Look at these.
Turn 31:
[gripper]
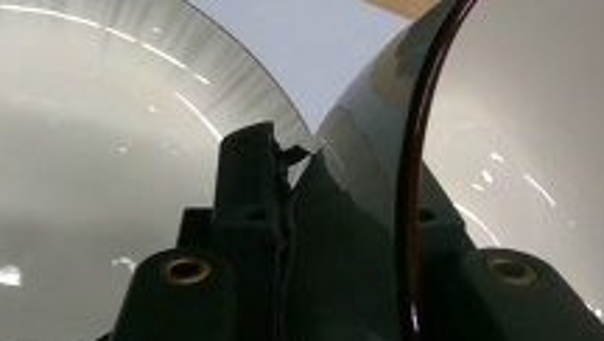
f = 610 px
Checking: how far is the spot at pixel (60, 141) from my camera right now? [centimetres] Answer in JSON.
{"result_cm": 20.7}

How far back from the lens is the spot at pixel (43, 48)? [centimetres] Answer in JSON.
{"result_cm": 21.9}

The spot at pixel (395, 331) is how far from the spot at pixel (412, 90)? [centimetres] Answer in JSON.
{"result_cm": 3.4}

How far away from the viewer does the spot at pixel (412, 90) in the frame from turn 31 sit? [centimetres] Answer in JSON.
{"result_cm": 8.8}

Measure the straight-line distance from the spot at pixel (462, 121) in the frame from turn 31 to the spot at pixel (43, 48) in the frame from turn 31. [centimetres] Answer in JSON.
{"result_cm": 15.1}

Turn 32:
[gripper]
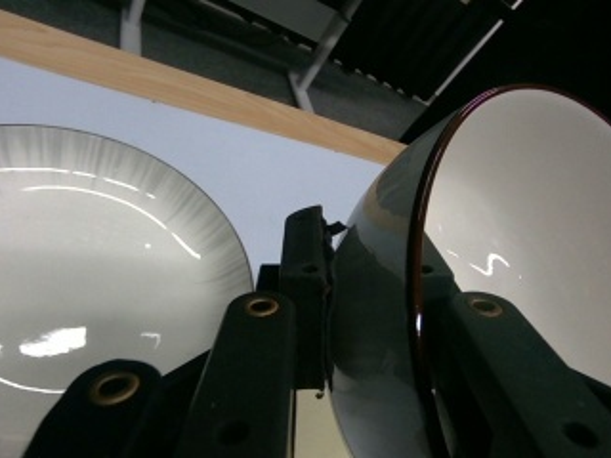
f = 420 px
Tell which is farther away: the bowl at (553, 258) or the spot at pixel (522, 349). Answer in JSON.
{"result": "bowl at (553, 258)"}

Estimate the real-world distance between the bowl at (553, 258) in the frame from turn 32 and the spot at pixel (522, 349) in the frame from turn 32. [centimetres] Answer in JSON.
{"result_cm": 13.9}

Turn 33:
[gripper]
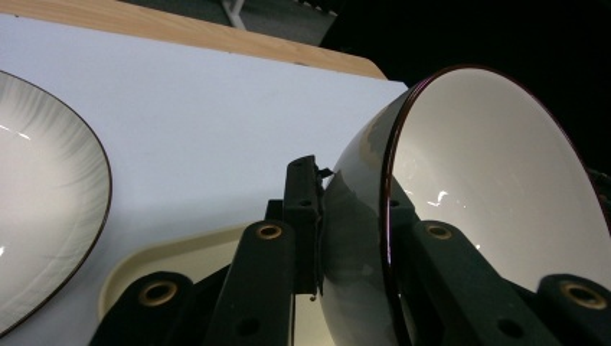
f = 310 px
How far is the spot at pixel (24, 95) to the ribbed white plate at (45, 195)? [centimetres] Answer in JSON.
{"result_cm": 6.7}

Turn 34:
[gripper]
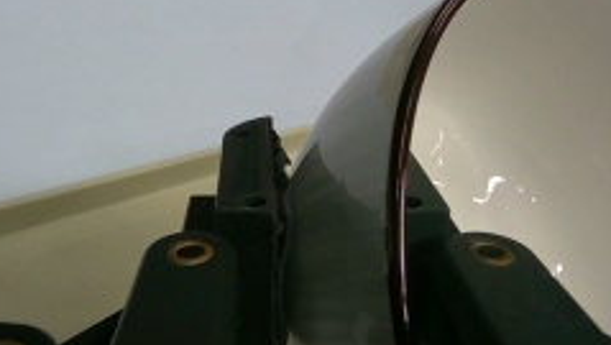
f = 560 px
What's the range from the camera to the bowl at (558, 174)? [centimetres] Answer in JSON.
{"result_cm": 18.9}

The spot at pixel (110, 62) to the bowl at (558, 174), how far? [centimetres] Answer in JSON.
{"result_cm": 19.9}

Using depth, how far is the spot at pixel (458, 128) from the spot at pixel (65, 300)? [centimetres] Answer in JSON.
{"result_cm": 14.5}

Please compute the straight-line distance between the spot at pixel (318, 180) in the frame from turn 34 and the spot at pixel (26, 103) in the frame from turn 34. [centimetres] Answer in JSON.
{"result_cm": 17.7}

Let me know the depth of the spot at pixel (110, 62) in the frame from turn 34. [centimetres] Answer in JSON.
{"result_cm": 26.1}

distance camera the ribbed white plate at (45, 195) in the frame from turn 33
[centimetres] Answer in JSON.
{"result_cm": 18.4}

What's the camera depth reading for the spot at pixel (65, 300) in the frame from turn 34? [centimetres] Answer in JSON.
{"result_cm": 18.7}

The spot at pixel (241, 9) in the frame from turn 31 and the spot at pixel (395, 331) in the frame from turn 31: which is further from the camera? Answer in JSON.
{"result": "spot at pixel (241, 9) in the frame from turn 31"}

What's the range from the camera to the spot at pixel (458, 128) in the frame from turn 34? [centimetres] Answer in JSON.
{"result_cm": 18.5}

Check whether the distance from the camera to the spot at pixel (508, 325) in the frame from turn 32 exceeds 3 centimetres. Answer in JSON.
{"result": true}

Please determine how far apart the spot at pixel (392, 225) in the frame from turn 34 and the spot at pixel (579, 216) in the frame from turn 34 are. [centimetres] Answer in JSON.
{"result_cm": 13.4}

